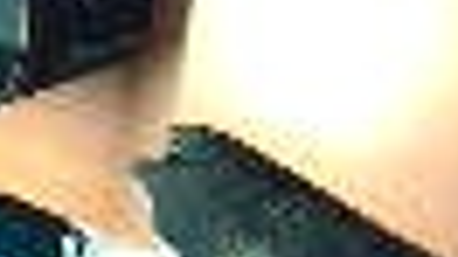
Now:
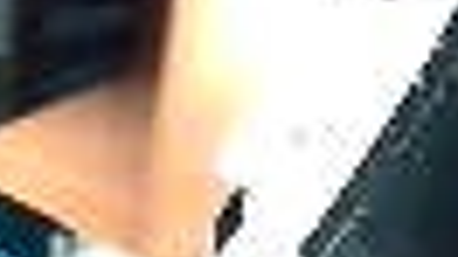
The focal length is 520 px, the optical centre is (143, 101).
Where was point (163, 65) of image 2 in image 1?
[181, 49]
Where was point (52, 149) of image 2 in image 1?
[63, 141]
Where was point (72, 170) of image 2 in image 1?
[85, 164]
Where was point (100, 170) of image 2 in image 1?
[115, 162]
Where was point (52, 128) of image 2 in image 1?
[64, 116]
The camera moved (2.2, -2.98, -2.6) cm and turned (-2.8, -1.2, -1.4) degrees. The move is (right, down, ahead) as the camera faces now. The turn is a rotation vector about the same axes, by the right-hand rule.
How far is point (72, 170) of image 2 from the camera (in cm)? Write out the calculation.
Same point in image 1: (85, 164)
Lens distortion: small
With the camera's turn undone = (85, 164) rotated by (2.8, 1.2, 1.4) degrees = (95, 137)
Parallax in y = 137 - 170 = -33 px
Pixels from centre = 137 - 101 = 36 px
Depth = (focal length · move down - pixels from centre · move ahead) / parallax = (520 · (-2.98) - 36 · (-2.6)) / (-33) = (-1549.6 - (-93.6)) / (-33) = -1456 / (-33) = 44.1 cm
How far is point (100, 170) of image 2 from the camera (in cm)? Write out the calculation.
Same point in image 1: (115, 162)
Lens distortion: small
With the camera's turn undone = (115, 162) rotated by (2.8, 1.2, 1.4) degrees = (125, 136)
Parallax in y = 136 - 170 = -34 px
Pixels from centre = 136 - 101 = 35 px
Depth = (focal length · move down - pixels from centre · move ahead) / parallax = (520 · (-2.98) - 35 · (-2.6)) / (-34) = (-1549.6 - (-91)) / (-34) = -1458.6 / (-34) = 42.9 cm
